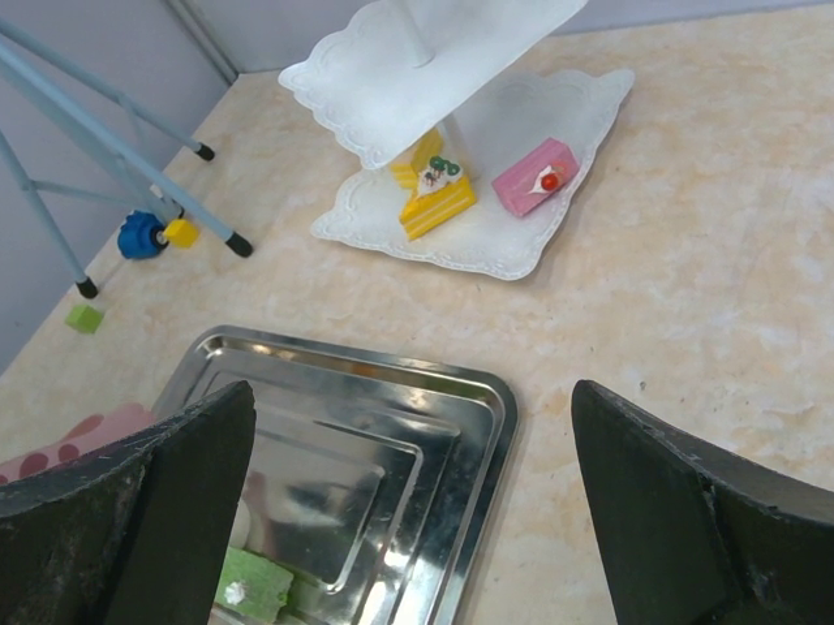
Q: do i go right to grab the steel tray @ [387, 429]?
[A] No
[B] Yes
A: A
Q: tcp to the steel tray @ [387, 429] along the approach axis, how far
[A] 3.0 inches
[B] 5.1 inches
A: B
